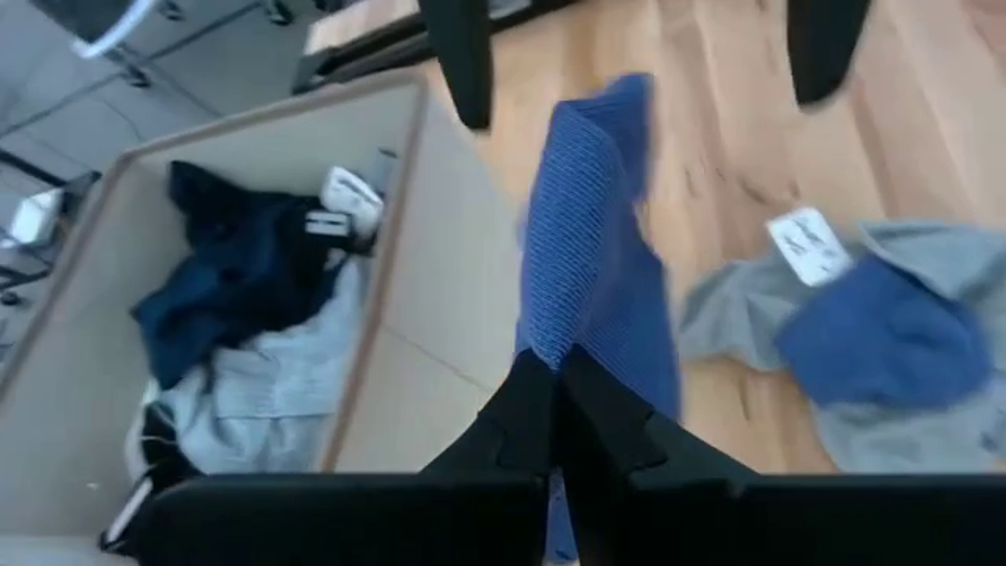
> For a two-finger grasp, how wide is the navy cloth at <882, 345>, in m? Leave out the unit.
0.087
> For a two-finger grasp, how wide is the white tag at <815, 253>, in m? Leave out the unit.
0.036
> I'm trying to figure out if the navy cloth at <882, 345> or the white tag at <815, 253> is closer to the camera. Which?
navy cloth
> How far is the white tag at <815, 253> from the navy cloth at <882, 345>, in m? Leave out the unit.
0.072
